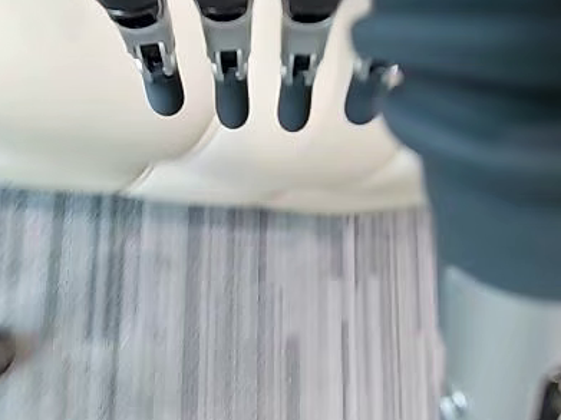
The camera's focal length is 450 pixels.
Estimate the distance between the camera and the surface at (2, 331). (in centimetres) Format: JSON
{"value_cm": 60.2}
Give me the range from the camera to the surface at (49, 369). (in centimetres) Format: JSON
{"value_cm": 62.3}
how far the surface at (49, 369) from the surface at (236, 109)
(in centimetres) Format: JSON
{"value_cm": 55.4}
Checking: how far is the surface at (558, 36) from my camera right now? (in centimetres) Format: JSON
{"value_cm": 4.7}
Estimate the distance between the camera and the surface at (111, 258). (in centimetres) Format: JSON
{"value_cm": 66.8}
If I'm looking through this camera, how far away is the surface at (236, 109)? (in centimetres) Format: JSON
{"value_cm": 22.3}
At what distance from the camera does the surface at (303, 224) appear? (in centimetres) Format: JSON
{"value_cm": 78.9}
